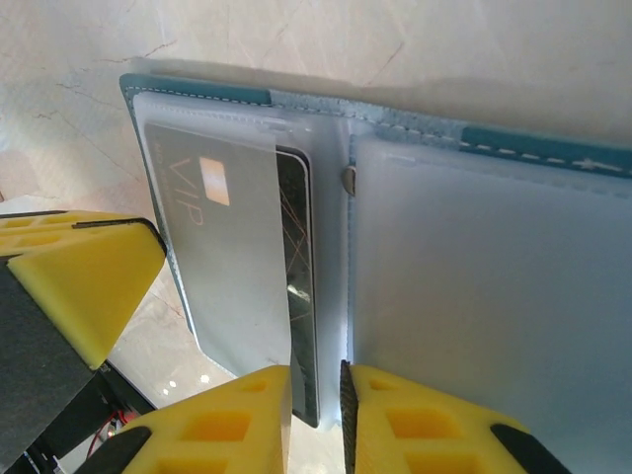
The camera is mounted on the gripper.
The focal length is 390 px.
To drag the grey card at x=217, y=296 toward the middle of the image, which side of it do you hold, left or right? right
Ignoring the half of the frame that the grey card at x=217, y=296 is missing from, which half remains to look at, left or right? left
